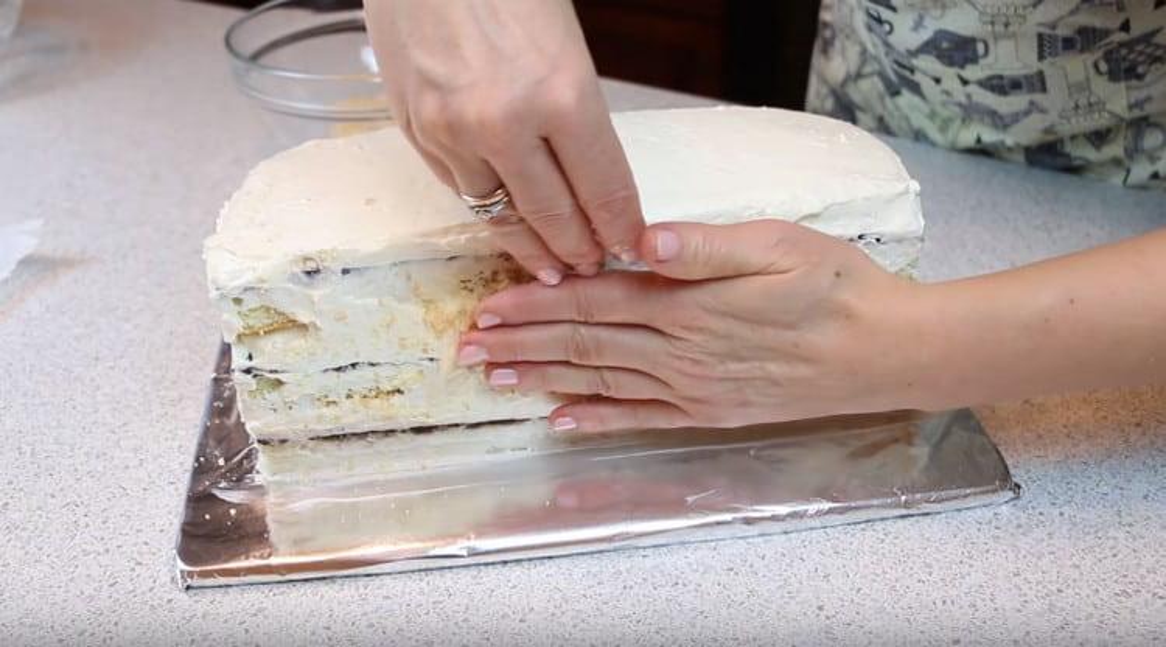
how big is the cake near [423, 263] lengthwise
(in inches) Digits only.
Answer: 10.6
